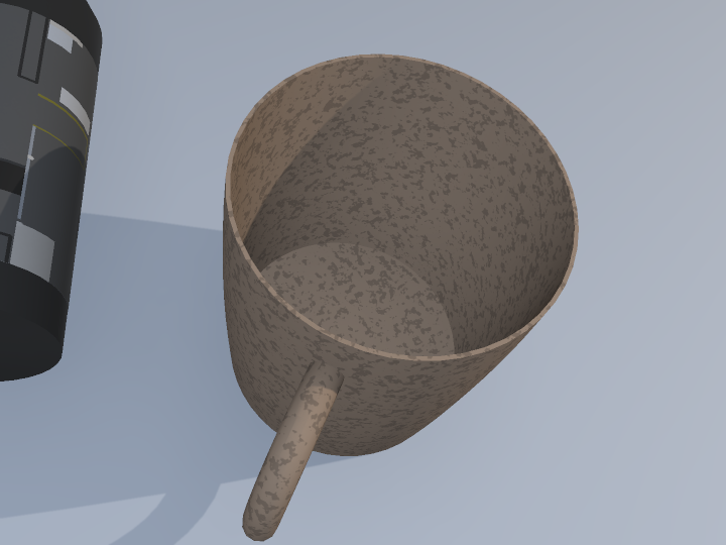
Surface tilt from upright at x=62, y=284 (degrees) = 15
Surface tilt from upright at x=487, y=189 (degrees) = 3
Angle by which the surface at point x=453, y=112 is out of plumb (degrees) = 2
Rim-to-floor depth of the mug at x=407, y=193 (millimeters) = 98
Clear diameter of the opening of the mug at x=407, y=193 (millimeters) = 95
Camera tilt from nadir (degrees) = 30
